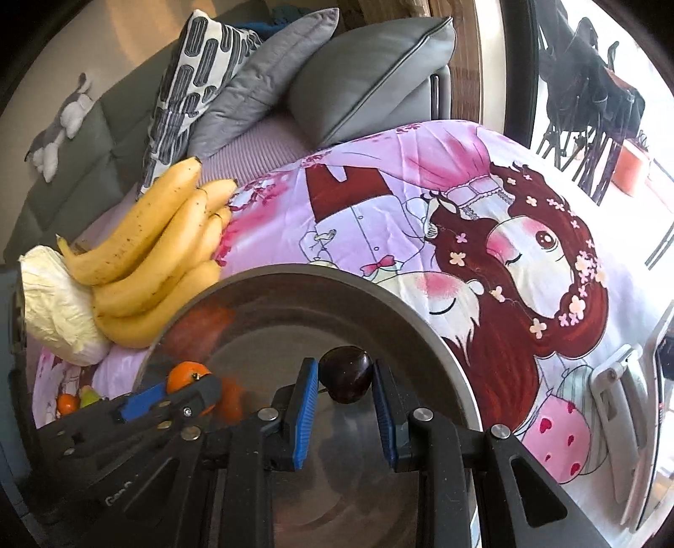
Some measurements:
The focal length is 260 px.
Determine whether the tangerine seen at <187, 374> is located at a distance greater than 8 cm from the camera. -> Yes.
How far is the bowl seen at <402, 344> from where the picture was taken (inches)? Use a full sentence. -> From where the picture was taken, the bowl seen at <402, 344> is about 5.5 in away.
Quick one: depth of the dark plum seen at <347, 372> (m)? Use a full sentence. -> The range from the camera to the dark plum seen at <347, 372> is 0.117 m.
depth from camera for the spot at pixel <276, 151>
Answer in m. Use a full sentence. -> The z-distance from the camera to the spot at pixel <276, 151> is 0.367 m.
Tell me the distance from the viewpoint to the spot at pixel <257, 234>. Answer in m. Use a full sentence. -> The spot at pixel <257, 234> is at a depth of 0.253 m.
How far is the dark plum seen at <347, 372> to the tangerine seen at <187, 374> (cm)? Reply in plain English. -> Straight-line distance, the dark plum seen at <347, 372> to the tangerine seen at <187, 374>: 11.0 cm.
